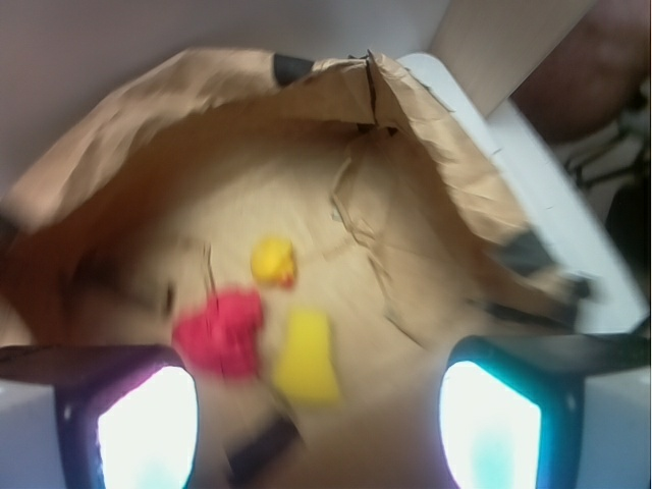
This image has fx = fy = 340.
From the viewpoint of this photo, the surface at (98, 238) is 9 in away.
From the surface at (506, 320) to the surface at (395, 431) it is 4 in.
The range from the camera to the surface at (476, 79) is 10 in.
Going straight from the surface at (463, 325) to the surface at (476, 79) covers 7 in.
